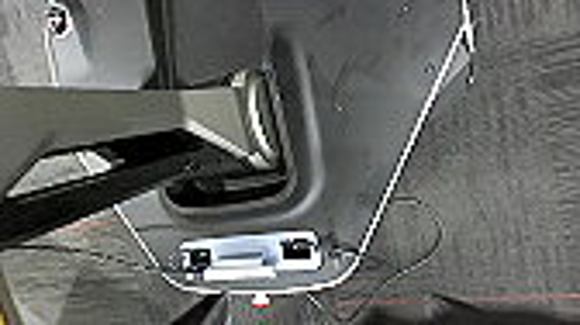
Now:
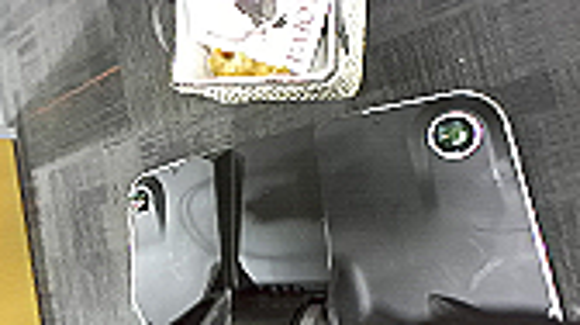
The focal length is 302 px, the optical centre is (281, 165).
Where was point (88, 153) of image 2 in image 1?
out of view
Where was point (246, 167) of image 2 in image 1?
out of view
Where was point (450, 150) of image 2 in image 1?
out of view
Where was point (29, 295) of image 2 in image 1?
out of view
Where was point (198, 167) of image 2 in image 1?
out of view
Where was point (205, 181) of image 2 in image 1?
out of view
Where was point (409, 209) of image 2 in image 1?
out of view
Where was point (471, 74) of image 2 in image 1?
out of view
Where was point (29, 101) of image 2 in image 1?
out of view
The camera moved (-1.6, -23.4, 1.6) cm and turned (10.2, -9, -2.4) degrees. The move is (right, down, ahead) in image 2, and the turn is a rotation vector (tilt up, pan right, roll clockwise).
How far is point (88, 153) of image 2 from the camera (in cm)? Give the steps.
Same point in image 1: out of view, so can't triangulate
Depth: about 111.8 cm
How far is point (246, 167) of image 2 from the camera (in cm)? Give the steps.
Same point in image 1: out of view, so can't triangulate
Depth: about 54.6 cm
